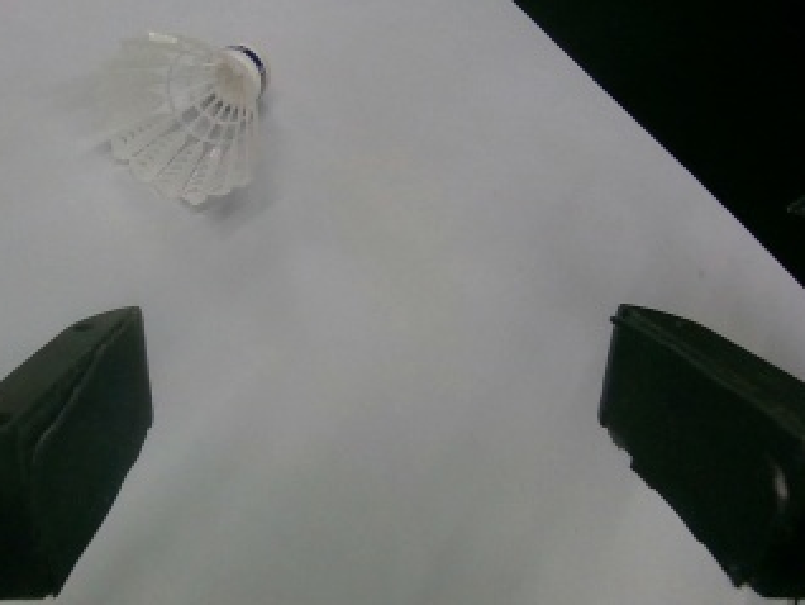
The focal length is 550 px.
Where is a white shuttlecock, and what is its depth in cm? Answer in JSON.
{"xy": [180, 87], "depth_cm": 24.7}
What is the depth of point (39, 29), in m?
0.231
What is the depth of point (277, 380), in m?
0.204
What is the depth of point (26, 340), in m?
0.177
